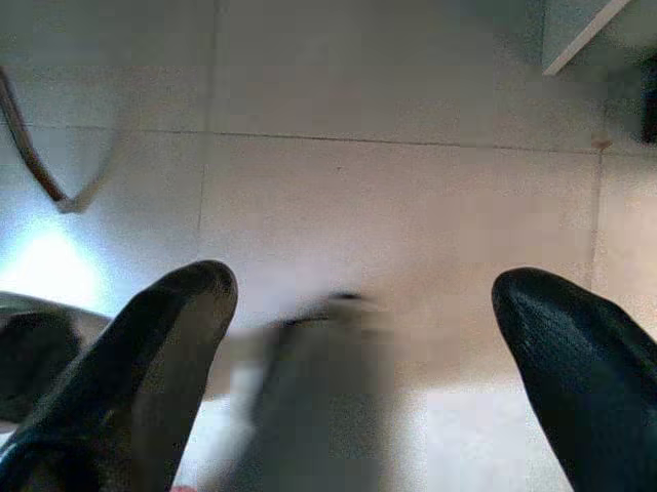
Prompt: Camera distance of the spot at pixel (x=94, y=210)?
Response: In this image, the depth of the spot at pixel (x=94, y=210) is roughly 660 millimeters.

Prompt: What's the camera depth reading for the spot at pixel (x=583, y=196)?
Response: The camera depth at the spot at pixel (x=583, y=196) is 572 millimeters.

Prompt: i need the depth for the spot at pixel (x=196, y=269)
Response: In camera coordinates, the spot at pixel (x=196, y=269) has a depth of 92 millimeters.

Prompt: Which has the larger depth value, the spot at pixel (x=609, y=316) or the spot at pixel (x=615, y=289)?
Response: Given the spot at pixel (x=609, y=316) and the spot at pixel (x=615, y=289), the farther one from the lens is the spot at pixel (x=615, y=289).

